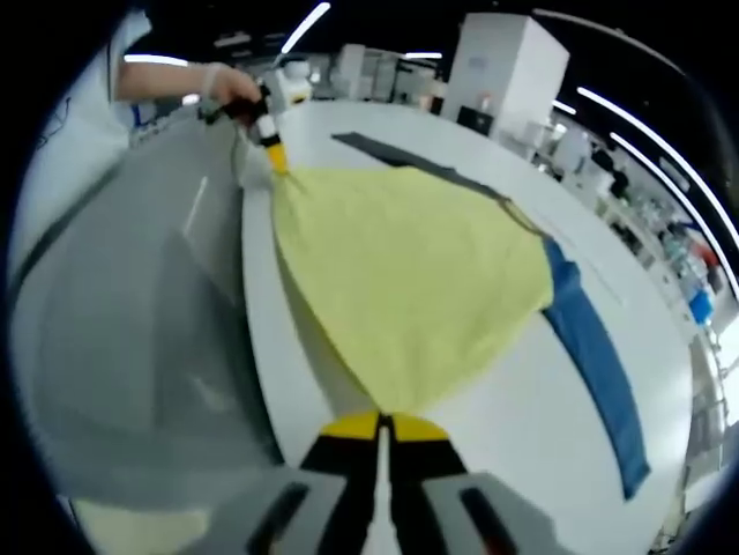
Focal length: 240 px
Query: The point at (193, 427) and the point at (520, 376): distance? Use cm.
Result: ~27.4 centimetres.
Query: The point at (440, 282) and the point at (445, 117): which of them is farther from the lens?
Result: The point at (445, 117).
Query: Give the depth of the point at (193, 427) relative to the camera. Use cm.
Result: ~11.8 centimetres.
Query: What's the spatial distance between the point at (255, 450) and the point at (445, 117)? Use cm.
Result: ~360.6 centimetres.
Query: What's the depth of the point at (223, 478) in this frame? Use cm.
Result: ~10.4 centimetres.
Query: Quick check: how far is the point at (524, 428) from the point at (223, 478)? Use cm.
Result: ~23.4 centimetres.
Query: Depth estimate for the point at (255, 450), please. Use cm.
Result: ~12.2 centimetres.
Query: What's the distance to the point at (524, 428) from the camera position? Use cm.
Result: ~15.6 centimetres.
